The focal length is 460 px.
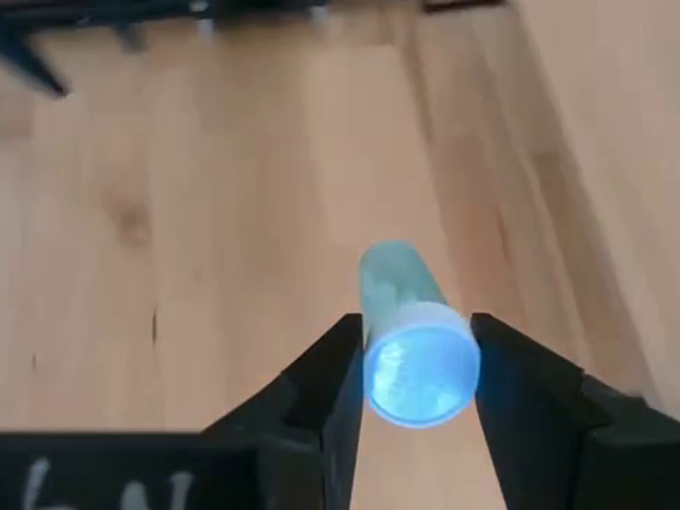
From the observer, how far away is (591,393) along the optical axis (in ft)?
0.207

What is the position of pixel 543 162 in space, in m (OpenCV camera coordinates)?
(0.183, -0.083, 0.398)

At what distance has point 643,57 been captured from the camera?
254mm

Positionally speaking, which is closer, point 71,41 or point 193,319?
point 193,319

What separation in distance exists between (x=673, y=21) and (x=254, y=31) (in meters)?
0.336

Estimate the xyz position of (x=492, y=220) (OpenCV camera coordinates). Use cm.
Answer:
(13.1, -3.0, 38.3)

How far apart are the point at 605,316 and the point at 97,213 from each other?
0.426 metres

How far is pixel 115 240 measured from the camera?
37.6cm

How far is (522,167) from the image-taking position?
0.396 metres

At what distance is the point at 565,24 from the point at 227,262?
288 millimetres

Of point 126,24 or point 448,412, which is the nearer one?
point 448,412

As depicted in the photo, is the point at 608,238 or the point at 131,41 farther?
the point at 131,41

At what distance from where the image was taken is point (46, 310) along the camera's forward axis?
0.361 meters

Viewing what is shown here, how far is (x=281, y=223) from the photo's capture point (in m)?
0.381

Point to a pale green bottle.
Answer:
[410,347]

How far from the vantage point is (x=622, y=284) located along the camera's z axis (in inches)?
8.64

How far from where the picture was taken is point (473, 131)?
405mm

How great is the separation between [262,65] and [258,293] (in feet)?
0.691
